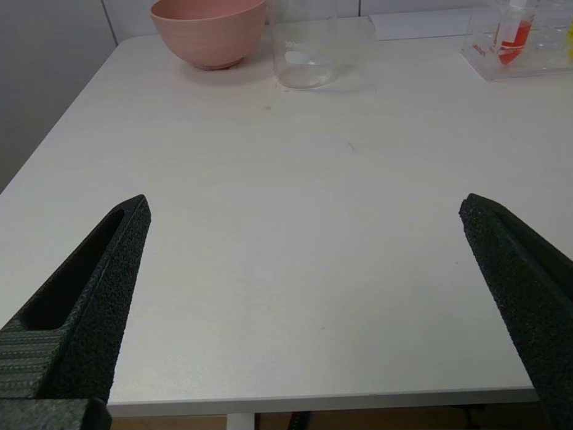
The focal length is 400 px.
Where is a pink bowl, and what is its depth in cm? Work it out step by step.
Location: (210, 29)
Endpoints: (160, 35), (261, 35)
Size in the image = 261 − 160 = 101 px
Real size ≈ 12.3 cm
Distance = focal length × real size / size in the image = 400 × 12.3 / 101 = 48.7 cm
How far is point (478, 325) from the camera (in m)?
0.23
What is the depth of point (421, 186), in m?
0.32
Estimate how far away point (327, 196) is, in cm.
31.9
